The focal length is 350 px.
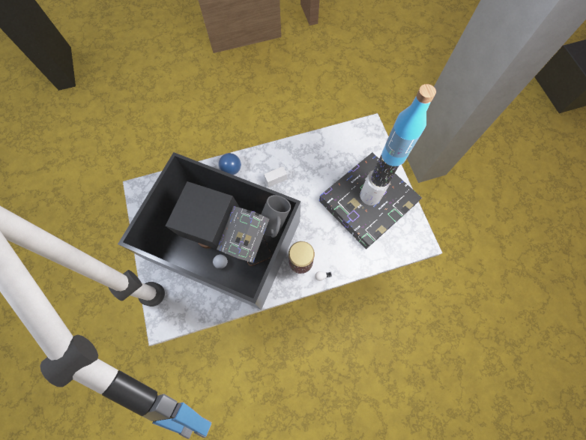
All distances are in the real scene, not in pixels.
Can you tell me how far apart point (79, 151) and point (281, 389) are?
1929mm

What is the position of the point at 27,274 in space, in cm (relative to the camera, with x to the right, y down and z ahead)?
(-39.5, 8.1, 51.8)

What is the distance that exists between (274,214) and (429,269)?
139.2 centimetres

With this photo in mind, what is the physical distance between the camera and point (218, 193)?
0.93 metres

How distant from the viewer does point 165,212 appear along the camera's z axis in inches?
42.42

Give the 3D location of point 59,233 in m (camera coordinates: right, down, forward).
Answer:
(-1.391, 0.080, 2.078)

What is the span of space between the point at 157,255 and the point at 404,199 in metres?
0.79

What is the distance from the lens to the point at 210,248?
108.7 centimetres

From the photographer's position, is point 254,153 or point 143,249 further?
point 254,153

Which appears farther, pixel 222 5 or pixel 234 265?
pixel 222 5

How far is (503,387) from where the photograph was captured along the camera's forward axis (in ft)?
5.86

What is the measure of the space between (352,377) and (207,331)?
80.3 cm

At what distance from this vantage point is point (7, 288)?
49.8 centimetres

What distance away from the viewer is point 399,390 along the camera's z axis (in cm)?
178.4

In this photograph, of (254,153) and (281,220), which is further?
(254,153)

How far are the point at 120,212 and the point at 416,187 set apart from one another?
182.7cm

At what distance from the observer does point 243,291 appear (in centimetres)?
104.1

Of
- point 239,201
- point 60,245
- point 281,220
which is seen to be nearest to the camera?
point 60,245

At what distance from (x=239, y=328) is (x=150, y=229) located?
3.396 ft

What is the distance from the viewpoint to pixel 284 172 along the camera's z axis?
113.1 centimetres

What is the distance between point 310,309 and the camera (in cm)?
192.2

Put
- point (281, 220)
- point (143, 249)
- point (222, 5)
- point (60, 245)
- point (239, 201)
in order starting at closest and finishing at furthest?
point (60, 245) → point (281, 220) → point (143, 249) → point (239, 201) → point (222, 5)

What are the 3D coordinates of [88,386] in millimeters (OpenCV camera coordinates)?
(-321, 262, 549)
